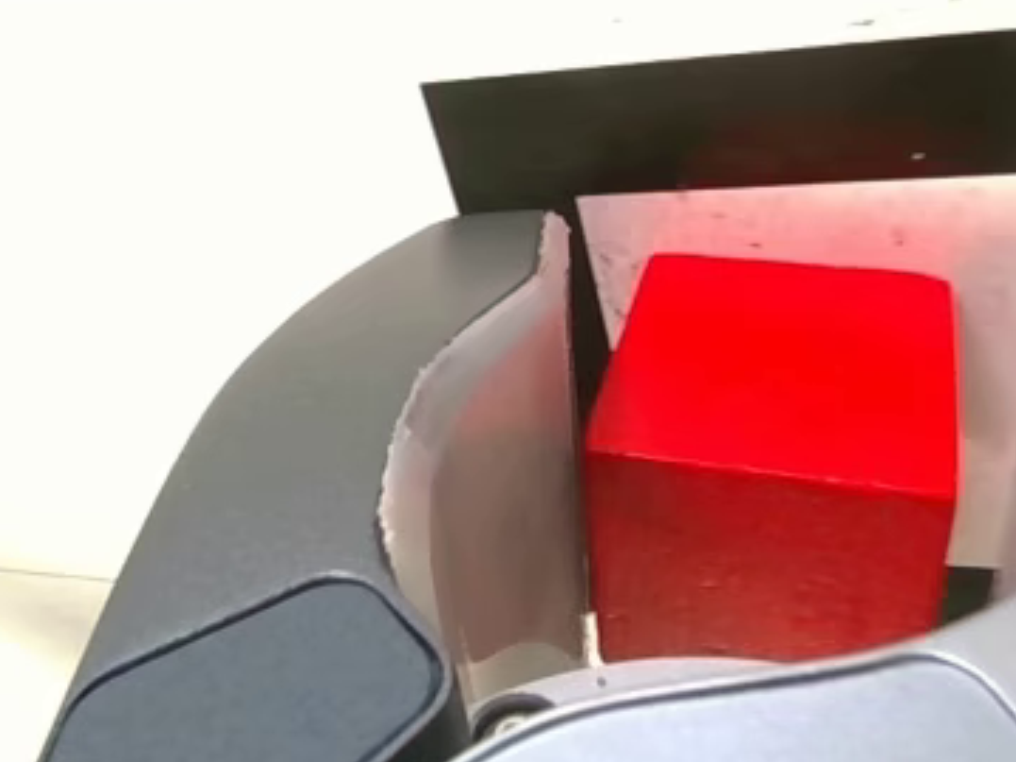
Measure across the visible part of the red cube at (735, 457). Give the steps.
Real size ~ 3.9 cm
Opposite edges: (587, 457), (955, 457)
Size in pixels = 955 - 587 = 368 px
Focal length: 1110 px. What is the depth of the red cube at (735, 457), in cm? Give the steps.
Depth = focal length * real size / size in pixels = 1110 * 3.9 / 368 = 11.8 cm
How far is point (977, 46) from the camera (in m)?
0.124
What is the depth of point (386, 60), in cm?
14.6
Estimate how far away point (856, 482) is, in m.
0.114
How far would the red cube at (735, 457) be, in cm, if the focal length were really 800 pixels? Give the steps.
Depth = focal length * real size / size in pixels = 800 * 3.9 / 368 = 8.5 cm
